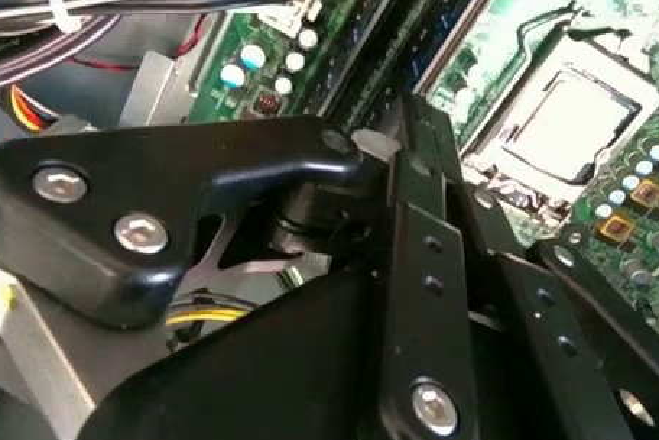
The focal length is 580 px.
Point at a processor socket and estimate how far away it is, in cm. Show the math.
Pixel: (574, 107)
Opposite edges: (522, 183), (615, 55)
Apparent size = sqrt((615 - 522)**2 + (183 - 55)**2) = 158 px
Physical size ~ 5.4 cm
Distance = focal length * physical size / apparent size = 580 * 5.4 / 158 = 19.8 cm
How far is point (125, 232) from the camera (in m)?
0.07
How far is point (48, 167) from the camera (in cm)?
7.6
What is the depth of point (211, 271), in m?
0.10
